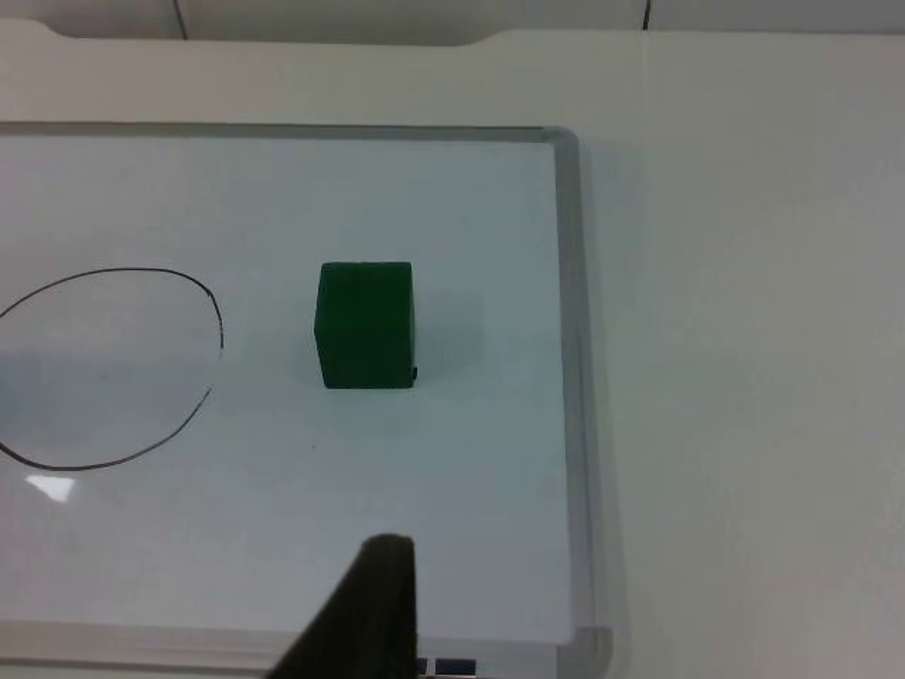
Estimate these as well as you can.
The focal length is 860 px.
From this camera angle, which side of the hand-drawn black circle should you avoid searching to find the green cube located at x=365, y=303: left or right? -> Left
In image pixels, stepping by dx = x of the hand-drawn black circle minus x of the green cube located at x=365, y=303 moves you which way, right or left? -> Left
